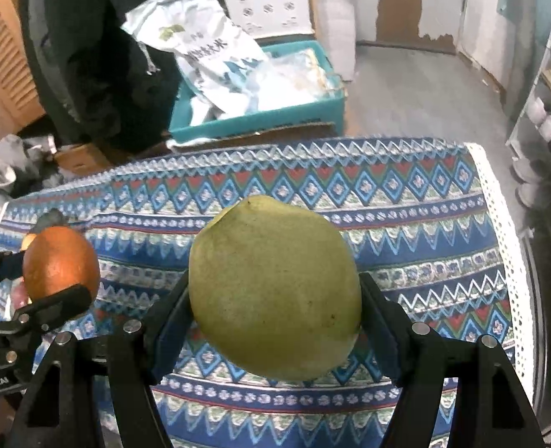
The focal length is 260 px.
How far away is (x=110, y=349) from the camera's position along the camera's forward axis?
61 mm

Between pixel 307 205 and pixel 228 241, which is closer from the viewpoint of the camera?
pixel 228 241

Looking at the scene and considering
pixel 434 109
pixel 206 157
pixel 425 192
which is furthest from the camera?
pixel 434 109

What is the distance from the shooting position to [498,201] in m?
0.24

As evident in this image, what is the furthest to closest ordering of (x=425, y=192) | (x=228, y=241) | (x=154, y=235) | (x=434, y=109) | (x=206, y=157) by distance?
1. (x=434, y=109)
2. (x=206, y=157)
3. (x=154, y=235)
4. (x=425, y=192)
5. (x=228, y=241)

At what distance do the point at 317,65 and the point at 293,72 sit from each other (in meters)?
0.07

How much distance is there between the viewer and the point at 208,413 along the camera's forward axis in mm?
207

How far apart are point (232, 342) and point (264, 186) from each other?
26.4cm

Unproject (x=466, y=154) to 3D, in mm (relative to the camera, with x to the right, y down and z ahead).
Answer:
(268, -94, 279)

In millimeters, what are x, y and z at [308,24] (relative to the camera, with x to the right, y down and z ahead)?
(86, -512, 517)

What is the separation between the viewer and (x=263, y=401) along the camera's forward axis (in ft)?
0.70

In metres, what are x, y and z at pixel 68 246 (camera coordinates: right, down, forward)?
(-0.126, 0.016, 0.120)

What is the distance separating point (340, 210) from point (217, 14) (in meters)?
0.51

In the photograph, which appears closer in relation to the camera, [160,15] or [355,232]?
[355,232]

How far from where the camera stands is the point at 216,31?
45.4 cm

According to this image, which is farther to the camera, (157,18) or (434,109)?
(434,109)

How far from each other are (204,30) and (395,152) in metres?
0.48

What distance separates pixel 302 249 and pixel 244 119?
16.35 inches

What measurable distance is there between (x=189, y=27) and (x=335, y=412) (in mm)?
679

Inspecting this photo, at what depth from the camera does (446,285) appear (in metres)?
0.23

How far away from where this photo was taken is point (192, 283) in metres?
0.10

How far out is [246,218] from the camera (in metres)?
0.09

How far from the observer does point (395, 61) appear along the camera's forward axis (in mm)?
1090
